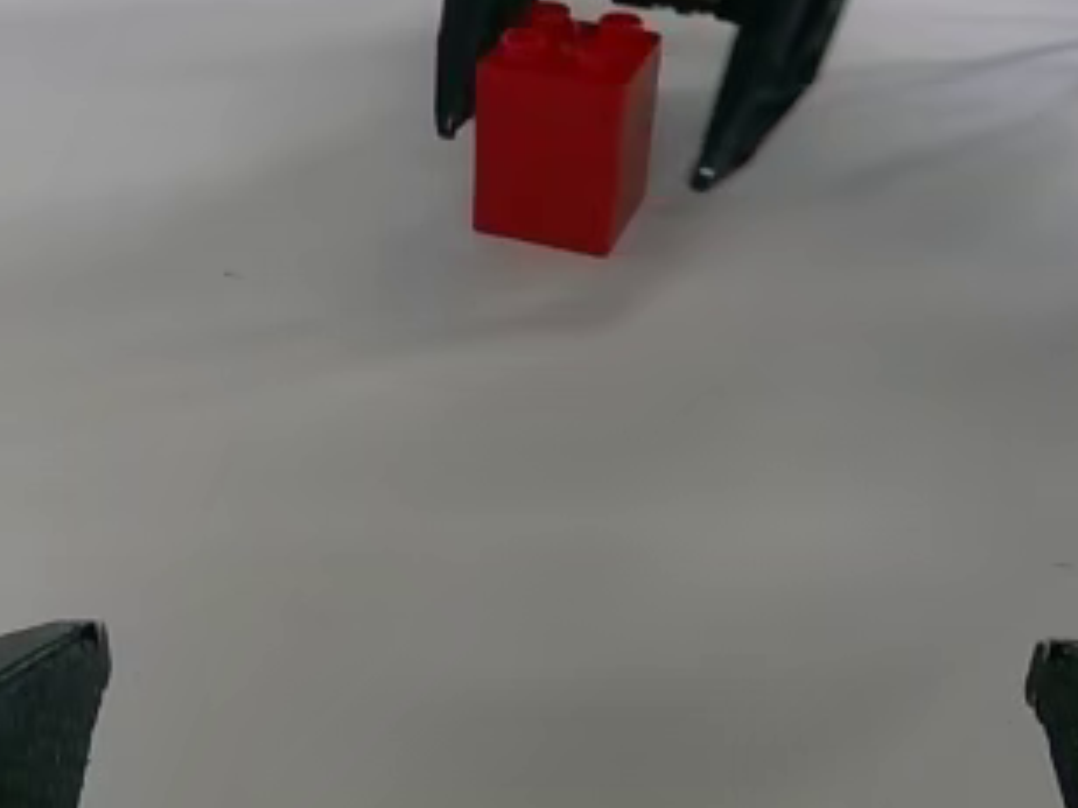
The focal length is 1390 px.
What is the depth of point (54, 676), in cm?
9.0
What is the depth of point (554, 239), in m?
0.293
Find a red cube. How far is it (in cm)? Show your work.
Location: (565, 89)
Edge pixels: (549, 242), (574, 23)
Span in the image = √((574 − 549)² + (242 − 23)²) = 220 px
Physical span ≈ 4.4 cm
Distance from the camera = focal length × physical span / span in the image = 1390 × 4.4 / 220 = 27.8 cm
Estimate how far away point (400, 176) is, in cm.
31.6
